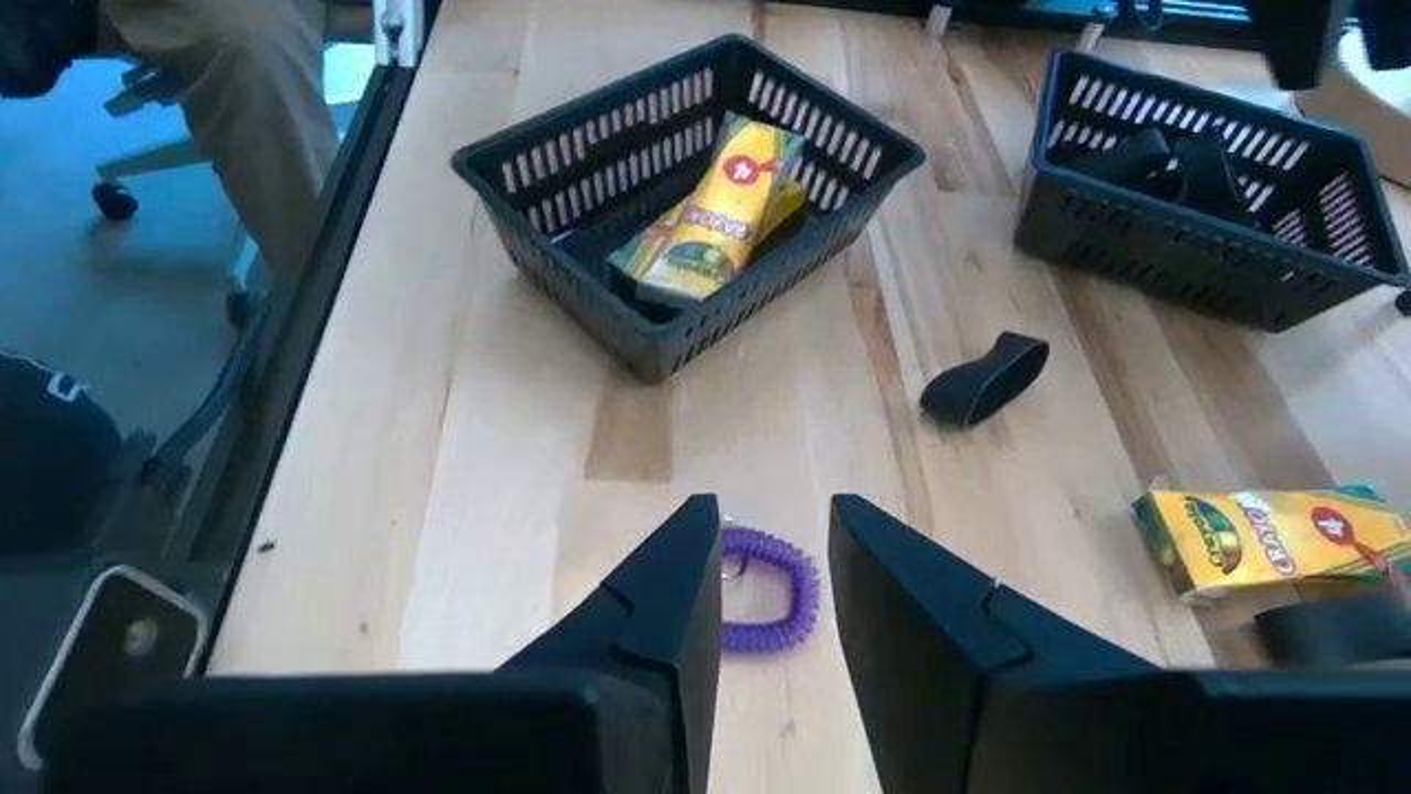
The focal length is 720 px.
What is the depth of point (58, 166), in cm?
142.4
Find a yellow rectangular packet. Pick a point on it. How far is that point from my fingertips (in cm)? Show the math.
Where the fingertips would meet: pixel (790, 517), depth ≈ 10.9 cm
Yellow rectangular packet: pixel (711, 210), depth ≈ 28.0 cm
Ahead = object depth - fingertip depth = 28.0 - 10.9 = 17.1 cm
Right of the fingertips ≈ -1.5 cm
Down from the fingertips ≈ -9.1 cm
Total distance = √(ahead² + right² + down²) = √(17.1² + (-1.5)² + (-9.1)²) = 19.4 cm
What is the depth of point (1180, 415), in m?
0.299
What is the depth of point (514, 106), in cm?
36.5
